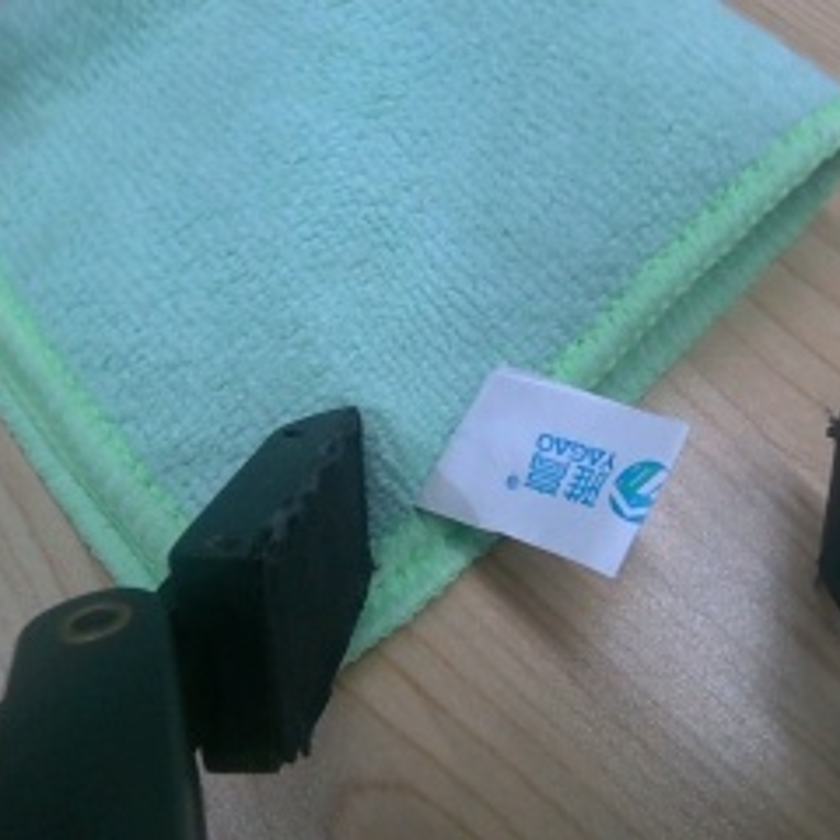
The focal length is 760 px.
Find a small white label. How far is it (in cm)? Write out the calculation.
Pixel: (554, 463)
Edge pixels: (458, 431), (652, 502)
Size in the image = √((652 - 458)² + (502 - 431)²) = 207 px
Physical size ≈ 2.5 cm
Distance = focal length × physical size / size in the image = 760 × 2.5 / 207 = 9.2 cm
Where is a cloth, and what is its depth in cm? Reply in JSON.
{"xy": [250, 211], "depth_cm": 10.5}
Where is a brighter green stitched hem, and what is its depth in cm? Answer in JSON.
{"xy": [127, 516], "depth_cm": 9.4}
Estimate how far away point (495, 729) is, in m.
0.098
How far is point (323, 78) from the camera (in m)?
0.113
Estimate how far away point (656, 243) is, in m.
0.109
